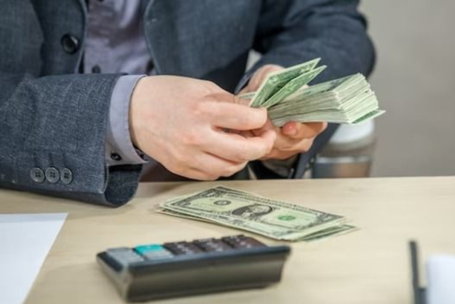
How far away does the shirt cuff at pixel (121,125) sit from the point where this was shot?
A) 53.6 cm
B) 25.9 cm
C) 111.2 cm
C)

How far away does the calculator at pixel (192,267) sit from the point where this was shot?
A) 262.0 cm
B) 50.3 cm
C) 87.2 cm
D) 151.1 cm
C)

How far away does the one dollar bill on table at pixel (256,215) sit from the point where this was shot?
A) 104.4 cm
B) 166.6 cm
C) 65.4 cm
A)

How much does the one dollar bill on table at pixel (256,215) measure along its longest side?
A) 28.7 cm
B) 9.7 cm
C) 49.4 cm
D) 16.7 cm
D)

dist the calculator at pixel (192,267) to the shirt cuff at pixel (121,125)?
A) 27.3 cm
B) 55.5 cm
A)

